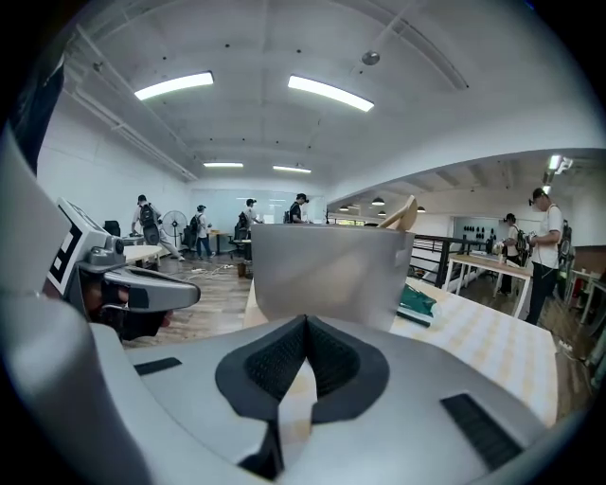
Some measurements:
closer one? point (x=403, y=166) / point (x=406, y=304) point (x=406, y=304)
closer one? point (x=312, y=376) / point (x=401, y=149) point (x=312, y=376)
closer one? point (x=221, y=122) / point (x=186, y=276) point (x=186, y=276)
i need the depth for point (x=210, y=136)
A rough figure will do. around 3.8 m
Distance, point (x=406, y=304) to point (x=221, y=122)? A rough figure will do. around 5.6 m
